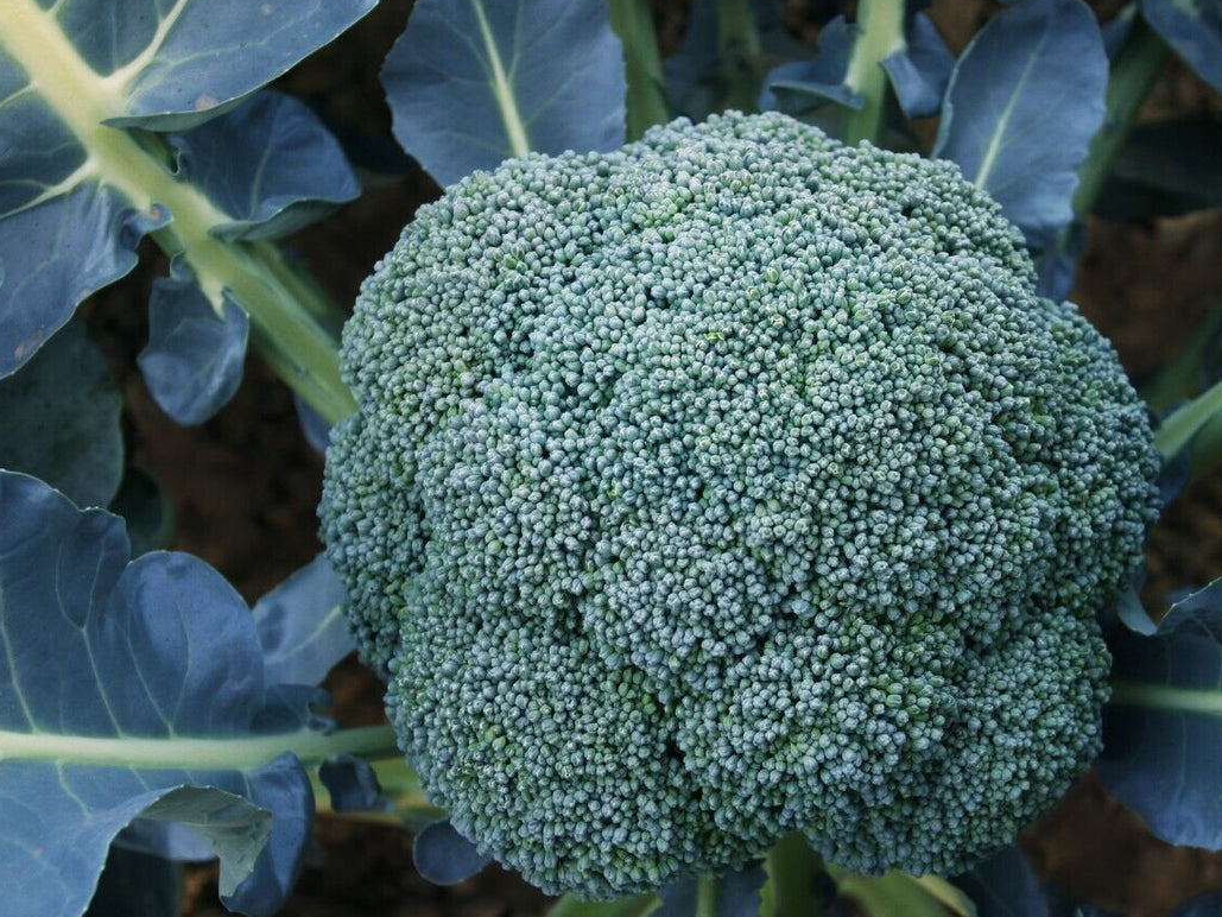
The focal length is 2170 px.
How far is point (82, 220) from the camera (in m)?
0.486
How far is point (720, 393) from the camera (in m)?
0.438
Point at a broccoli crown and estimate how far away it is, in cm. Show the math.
Position in the image: (732, 506)
Endpoints: (361, 404), (1109, 596)
Span in pixels = √((1109 − 361)² + (596 − 404)²) = 772 px
True span ≈ 16.1 cm
Depth = focal length × true span / span in pixels = 2170 × 16.1 / 772 = 45.3 cm
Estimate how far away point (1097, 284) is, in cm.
66.6
